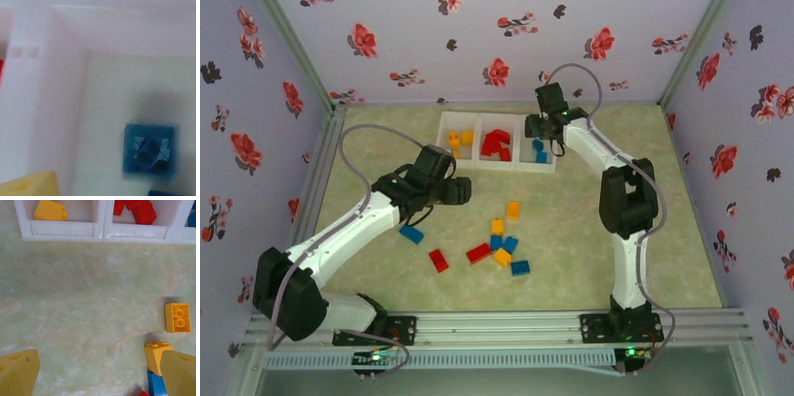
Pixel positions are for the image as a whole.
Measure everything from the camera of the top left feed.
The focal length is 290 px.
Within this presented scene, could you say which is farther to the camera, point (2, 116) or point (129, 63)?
point (129, 63)

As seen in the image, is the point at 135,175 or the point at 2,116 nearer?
the point at 2,116

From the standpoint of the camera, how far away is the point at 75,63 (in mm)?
196

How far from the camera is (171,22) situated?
0.150 metres

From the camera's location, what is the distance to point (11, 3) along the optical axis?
16.1cm

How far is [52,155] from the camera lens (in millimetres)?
175

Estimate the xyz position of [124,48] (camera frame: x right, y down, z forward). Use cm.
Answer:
(1.9, -3.5, 20.5)

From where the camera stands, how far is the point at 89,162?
21.5 cm

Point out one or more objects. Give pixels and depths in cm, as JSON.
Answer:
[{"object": "darker blue brick", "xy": [149, 148], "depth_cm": 18.4}]

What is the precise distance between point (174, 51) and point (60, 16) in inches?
3.36

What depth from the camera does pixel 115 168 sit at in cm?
21.0

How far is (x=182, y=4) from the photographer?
139 mm

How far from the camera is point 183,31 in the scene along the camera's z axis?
16.0 centimetres

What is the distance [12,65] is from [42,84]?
0.019 meters

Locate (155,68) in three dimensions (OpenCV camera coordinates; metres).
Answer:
(0.043, -0.022, 0.212)

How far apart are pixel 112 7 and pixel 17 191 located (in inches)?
3.93

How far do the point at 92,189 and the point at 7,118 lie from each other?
91mm

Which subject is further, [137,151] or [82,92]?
[82,92]
